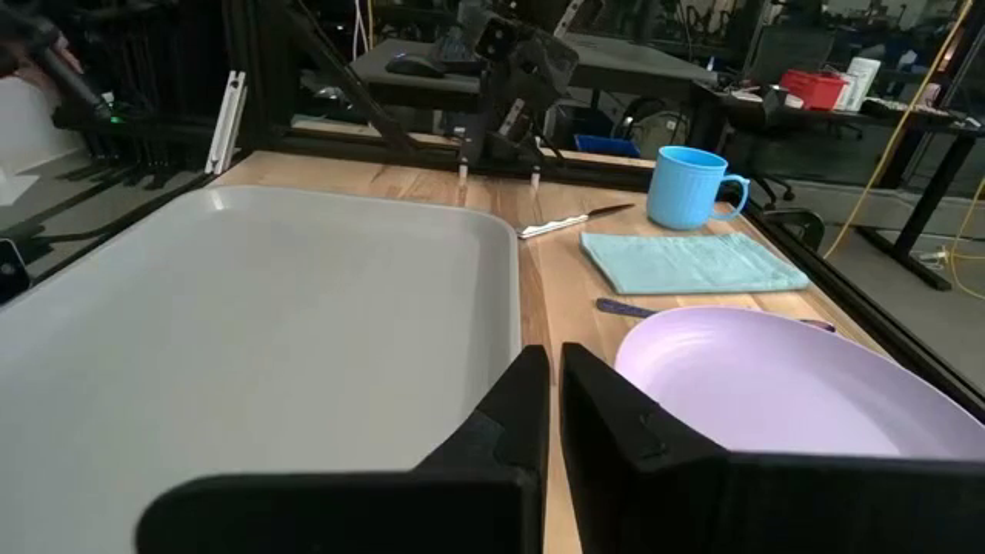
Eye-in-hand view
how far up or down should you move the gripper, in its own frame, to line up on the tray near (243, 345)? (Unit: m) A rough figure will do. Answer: 0.12 meters down
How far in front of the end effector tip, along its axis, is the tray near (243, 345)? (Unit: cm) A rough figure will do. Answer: 23 centimeters
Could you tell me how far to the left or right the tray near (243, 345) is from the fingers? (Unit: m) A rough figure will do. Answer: 0.20 meters to the left
